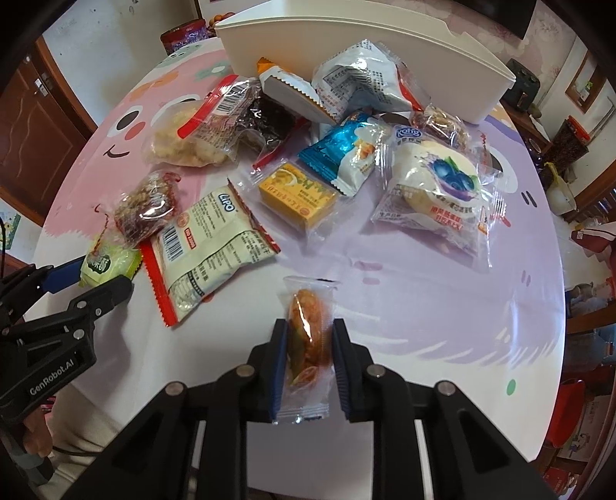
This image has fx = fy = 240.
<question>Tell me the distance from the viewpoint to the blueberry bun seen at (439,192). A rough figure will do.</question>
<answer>roughly 116 mm</answer>
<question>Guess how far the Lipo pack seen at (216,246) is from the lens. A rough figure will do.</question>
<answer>roughly 129 mm</answer>
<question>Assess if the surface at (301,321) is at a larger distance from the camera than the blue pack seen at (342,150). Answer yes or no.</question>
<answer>no</answer>
